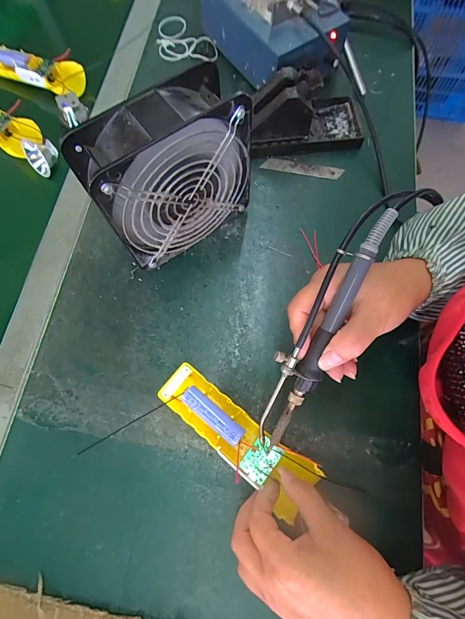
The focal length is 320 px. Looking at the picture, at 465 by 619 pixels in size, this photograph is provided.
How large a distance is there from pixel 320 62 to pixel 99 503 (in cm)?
57.3

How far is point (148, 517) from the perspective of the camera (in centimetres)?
28.5

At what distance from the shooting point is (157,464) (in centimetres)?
29.9

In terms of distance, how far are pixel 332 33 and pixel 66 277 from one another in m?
0.439

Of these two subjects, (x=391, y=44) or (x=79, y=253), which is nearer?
(x=79, y=253)

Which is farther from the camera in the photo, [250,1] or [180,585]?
[250,1]

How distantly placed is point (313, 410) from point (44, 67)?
22.70 inches

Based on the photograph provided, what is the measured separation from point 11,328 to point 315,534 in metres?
0.352

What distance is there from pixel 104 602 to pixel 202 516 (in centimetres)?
10.2

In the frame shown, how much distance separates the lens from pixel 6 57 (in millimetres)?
449

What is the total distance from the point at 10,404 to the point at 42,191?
325 millimetres

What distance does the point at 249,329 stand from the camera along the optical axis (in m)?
0.338

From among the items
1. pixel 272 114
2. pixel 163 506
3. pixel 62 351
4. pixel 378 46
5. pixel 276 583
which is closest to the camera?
pixel 276 583

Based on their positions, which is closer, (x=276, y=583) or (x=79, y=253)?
(x=276, y=583)

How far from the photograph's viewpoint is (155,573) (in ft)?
0.892

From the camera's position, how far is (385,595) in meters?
0.187

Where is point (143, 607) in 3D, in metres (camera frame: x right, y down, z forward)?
(-0.075, 0.251, 0.265)

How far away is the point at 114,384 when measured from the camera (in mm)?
323

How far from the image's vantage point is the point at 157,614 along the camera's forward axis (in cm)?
26.4

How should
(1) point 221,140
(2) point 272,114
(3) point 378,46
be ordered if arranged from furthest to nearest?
(3) point 378,46 → (2) point 272,114 → (1) point 221,140

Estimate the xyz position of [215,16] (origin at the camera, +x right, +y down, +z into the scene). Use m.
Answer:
(-0.023, -0.405, 0.435)

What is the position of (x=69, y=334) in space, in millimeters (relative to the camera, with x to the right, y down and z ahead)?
(-175, 27, 339)

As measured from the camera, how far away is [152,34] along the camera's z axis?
18.63 inches
